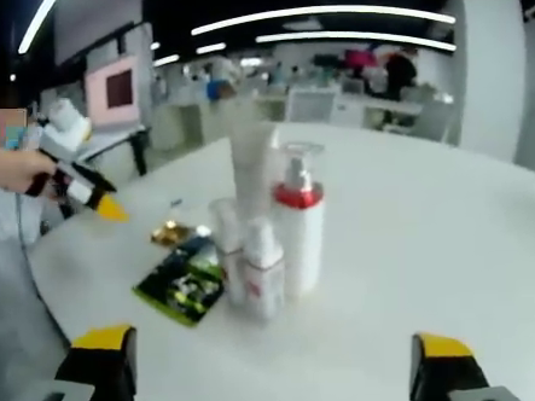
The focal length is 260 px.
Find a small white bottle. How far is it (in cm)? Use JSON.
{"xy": [265, 259], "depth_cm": 20.7}
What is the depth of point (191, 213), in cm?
46.6
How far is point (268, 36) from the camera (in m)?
3.782
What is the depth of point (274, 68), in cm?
404.5
